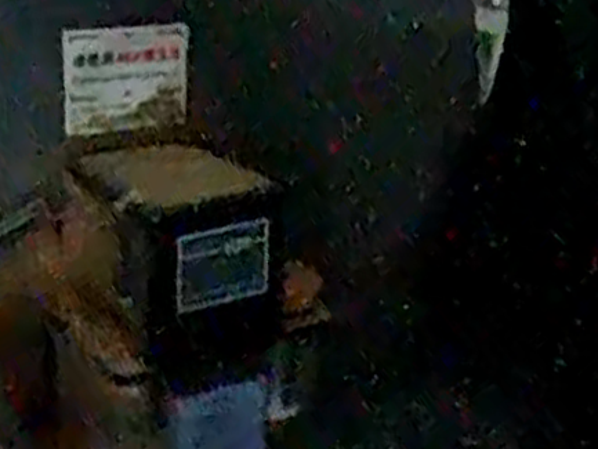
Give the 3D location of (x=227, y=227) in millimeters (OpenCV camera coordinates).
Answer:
(-37, 1, 517)

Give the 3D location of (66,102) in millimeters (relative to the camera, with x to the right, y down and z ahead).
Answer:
(-127, -67, 546)

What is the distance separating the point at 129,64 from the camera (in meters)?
0.563

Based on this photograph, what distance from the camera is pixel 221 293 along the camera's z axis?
528 millimetres

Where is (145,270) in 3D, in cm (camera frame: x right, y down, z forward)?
(-7.9, 2.4, 52.0)

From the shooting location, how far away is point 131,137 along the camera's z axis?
23.15 inches

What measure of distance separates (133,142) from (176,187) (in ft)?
0.129

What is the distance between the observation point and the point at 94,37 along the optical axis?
535mm

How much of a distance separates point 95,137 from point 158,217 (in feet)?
0.287

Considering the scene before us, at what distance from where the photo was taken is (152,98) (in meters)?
0.585

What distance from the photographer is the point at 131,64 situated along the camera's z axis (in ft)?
1.850

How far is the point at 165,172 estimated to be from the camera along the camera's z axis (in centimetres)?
60.3

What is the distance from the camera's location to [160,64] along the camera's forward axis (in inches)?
22.73

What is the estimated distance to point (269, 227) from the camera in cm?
53.0
